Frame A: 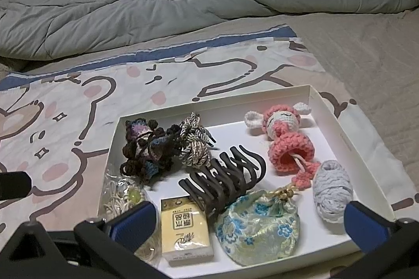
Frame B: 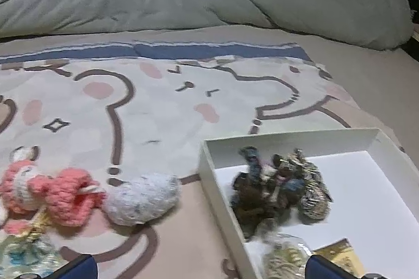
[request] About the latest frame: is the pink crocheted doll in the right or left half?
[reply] left
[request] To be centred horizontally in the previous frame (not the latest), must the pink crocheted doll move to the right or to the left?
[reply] left
